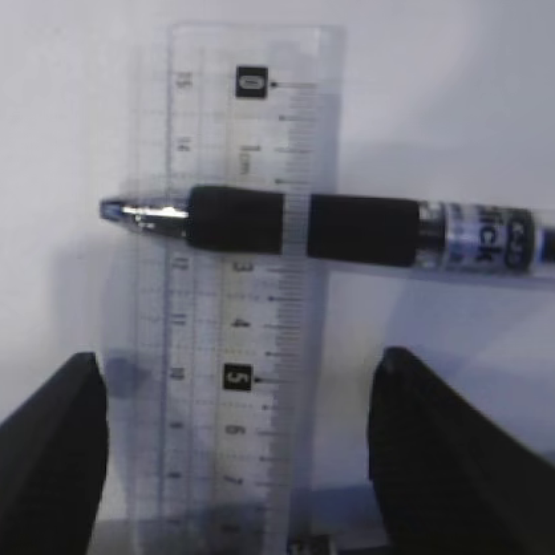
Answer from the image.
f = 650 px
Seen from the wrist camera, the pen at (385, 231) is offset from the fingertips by 2.5 cm right.
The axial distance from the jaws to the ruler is 1.4 cm.
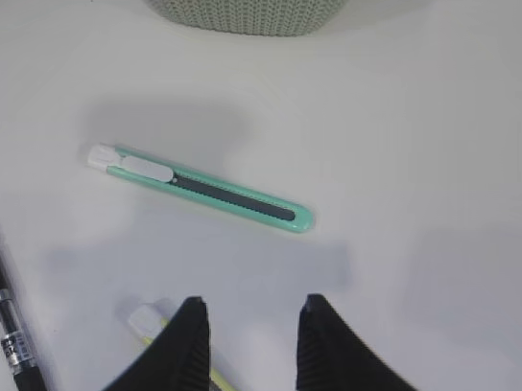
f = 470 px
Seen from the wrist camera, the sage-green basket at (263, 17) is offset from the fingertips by 1.1 cm right.
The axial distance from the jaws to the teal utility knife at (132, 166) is 14.8 cm.
